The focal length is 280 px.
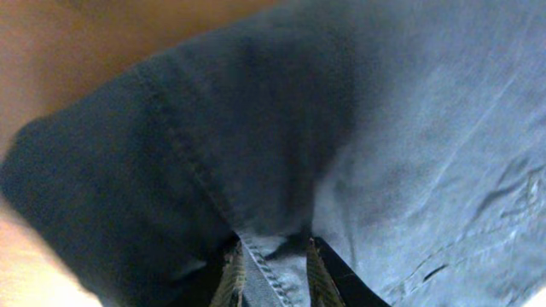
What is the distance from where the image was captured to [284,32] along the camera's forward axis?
95mm

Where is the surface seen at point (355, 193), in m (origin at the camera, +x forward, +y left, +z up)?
(0.123, -0.036, -0.017)

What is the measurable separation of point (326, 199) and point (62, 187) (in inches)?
3.64

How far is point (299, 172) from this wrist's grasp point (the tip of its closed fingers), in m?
0.031

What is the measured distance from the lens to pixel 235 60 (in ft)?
0.303

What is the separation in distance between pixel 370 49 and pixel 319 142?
1.58 inches

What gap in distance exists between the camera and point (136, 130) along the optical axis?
0.284 ft

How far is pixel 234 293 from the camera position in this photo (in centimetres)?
8.3

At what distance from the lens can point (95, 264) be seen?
92 millimetres

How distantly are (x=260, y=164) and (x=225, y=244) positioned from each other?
32 mm

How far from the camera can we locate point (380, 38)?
0.337 ft

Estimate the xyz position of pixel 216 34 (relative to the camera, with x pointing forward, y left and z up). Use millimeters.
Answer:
(92, 20, 40)

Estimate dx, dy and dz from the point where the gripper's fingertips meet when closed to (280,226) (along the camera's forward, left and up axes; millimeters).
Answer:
(12, -3, 6)

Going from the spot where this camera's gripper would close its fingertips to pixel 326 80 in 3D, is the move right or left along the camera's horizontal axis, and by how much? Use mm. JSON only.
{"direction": "right", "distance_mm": 20}

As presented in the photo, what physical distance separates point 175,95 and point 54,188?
46 mm

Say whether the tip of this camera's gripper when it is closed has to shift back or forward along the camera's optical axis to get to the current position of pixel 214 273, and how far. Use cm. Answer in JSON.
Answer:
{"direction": "back", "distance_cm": 2.8}

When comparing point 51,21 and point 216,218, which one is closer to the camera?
point 51,21

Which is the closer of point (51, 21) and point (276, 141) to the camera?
point (51, 21)

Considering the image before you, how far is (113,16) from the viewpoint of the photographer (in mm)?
80

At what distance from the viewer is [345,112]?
4.35 inches

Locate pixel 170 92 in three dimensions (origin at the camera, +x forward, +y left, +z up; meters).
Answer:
(0.086, 0.033, 0.019)

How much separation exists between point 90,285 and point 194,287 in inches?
2.32

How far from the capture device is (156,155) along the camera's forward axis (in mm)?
90

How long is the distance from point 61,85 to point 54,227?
1.74 inches
